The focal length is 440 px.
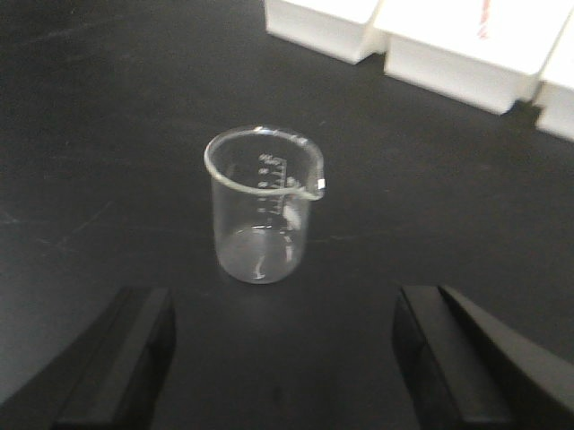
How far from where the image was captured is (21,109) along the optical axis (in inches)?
15.82

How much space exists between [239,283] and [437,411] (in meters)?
0.202

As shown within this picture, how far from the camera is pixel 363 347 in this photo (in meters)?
0.250

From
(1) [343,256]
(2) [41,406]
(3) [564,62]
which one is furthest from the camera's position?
(3) [564,62]

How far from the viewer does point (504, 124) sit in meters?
0.462

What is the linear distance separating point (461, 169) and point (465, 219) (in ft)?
0.229

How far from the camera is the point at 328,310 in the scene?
0.267 meters

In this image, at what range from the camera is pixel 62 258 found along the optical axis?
27.9 cm

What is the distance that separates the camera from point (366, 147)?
415 millimetres

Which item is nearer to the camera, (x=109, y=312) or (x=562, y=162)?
(x=109, y=312)

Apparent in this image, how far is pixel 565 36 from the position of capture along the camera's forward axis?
0.399 meters

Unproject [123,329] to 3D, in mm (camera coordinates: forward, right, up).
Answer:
(90, -32, -26)

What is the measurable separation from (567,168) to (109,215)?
400mm

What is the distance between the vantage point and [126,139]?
384 millimetres

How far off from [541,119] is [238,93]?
0.306 meters

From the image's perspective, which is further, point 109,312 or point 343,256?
point 343,256

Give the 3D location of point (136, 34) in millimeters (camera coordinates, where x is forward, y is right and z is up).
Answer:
(556, -184, 209)

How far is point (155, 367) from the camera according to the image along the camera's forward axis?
0.093 m

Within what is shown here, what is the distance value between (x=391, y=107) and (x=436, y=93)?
2.40 inches

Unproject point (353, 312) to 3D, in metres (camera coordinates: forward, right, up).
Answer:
(0.268, 0.041, -0.067)

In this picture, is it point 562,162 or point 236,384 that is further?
point 562,162

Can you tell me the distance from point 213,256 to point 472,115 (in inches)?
12.96

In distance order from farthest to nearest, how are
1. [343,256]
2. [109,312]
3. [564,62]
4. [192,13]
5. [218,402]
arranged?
[192,13]
[564,62]
[343,256]
[218,402]
[109,312]
